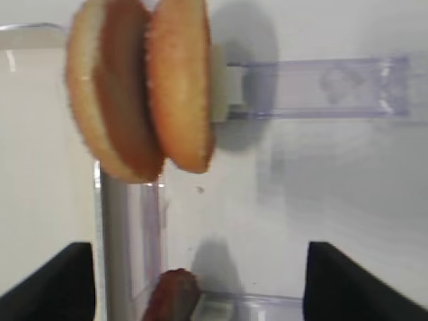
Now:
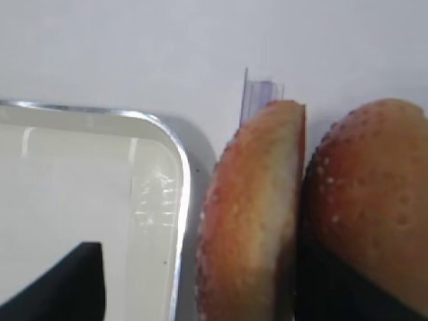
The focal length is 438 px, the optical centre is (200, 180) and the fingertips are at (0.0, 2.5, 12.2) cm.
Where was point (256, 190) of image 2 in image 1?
[80, 34]
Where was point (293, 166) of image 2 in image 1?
[101, 18]
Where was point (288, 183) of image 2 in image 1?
[95, 26]
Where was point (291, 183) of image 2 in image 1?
[97, 26]
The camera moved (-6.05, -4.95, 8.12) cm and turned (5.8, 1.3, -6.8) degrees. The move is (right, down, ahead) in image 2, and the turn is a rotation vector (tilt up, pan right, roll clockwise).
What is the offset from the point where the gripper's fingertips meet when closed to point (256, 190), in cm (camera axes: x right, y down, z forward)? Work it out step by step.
Match in image 1: (80, 34)
Lens distortion: small
Corrected for the turn = (80, 34) rotated by (-5.8, -1.3, 6.8) degrees = (88, 68)
Parallax in x = 88 - 256 = -168 px
Pixels from centre = 88 - 200 = -112 px
Depth = (focal length · move right - pixels from centre · move ahead) / parallax = (438 · (-6.05) - (-112) · 8.12) / (-168) = (-2649.9 - (-909.44)) / (-168) = -1740.46 / (-168) = 10.4 cm
Right of the camera = (x - centre x) · depth / focal length = (256 - 200) · 10.4 / 438 = 1.3 cm
Down from the camera = (y - centre y) · depth / focal length = (190 - 180) · 10.4 / 438 = 0.2 cm
Offset = (right, down, depth) - fingertips = (1.3, 0.2, 10.4) - (0.0, 2.5, 12.2) = (1.3, -2.3, -1.8) cm
Would closing now pinch that exact spot? no
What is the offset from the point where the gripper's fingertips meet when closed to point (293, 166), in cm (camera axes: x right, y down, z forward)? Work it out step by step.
Match in image 1: (101, 18)
Lens distortion: small
Corrected for the turn = (101, 18) rotated by (-5.8, -1.3, 6.8) degrees = (111, 55)
Parallax in x = 111 - 293 = -182 px
Pixels from centre = 111 - 200 = -89 px
Depth = (focal length · move right - pixels from centre · move ahead) / parallax = (438 · (-6.05) - (-89) · 8.12) / (-182) = (-2649.9 - (-722.68)) / (-182) = -1927.22 / (-182) = 10.6 cm
Right of the camera = (x - centre x) · depth / focal length = (293 - 200) · 10.6 / 438 = 2.3 cm
Down from the camera = (y - centre y) · depth / focal length = (166 - 180) · 10.6 / 438 = -0.3 cm
Offset = (right, down, depth) - fingertips = (2.3, -0.3, 10.6) - (0.0, 2.5, 12.2) = (2.3, -2.8, -1.6) cm
Would closing now pinch that exact spot? no
